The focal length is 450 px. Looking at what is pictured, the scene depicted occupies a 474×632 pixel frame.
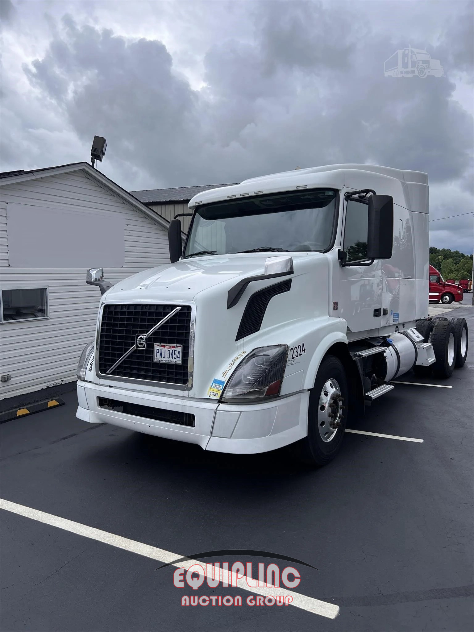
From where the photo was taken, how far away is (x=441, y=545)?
10.6ft

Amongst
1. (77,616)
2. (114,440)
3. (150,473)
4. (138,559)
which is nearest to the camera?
(77,616)

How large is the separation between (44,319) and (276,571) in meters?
6.33

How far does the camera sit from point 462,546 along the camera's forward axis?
10.5ft

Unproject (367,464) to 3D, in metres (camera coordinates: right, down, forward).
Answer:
(1.33, 1.51, 4.63)

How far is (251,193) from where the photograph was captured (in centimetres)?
521

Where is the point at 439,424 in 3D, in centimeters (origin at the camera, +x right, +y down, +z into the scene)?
(260, 139, 584)

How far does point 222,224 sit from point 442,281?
28.6m

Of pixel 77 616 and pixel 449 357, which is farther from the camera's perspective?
pixel 449 357

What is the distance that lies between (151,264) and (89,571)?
7962mm

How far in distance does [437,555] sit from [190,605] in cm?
170

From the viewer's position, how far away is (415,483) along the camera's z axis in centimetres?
419

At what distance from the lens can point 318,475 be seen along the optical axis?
4.41 m

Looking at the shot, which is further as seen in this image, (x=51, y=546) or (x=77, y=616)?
(x=51, y=546)

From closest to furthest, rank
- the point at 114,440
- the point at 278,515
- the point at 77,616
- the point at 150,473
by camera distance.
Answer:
the point at 77,616 < the point at 278,515 < the point at 150,473 < the point at 114,440

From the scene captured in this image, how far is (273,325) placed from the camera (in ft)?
13.2

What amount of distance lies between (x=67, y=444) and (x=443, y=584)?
4154 millimetres

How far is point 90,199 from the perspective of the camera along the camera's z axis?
8.87 metres

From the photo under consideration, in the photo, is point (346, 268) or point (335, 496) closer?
point (335, 496)

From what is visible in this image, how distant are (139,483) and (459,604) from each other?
9.06 ft

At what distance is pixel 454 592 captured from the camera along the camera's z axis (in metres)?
2.77

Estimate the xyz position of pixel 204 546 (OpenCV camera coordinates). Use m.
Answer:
(-0.23, 1.67, 3.28)

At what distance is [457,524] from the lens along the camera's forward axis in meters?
3.50
